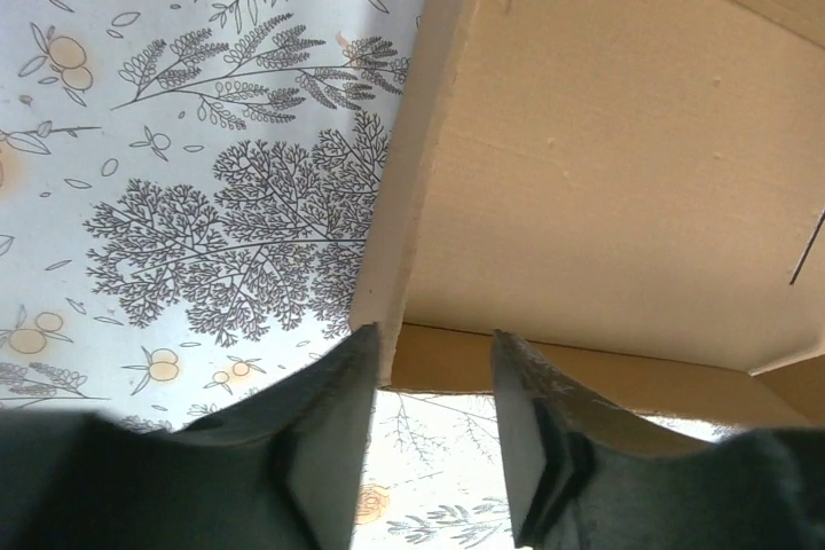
Where does the box at (651, 183) sit laterally compared with the fingertips?
[A] 0.106 m to the left [B] 0.106 m to the right
B
Estimate the camera's range to the box at (651, 183).
[A] 0.077 m [B] 0.242 m [C] 0.136 m
B
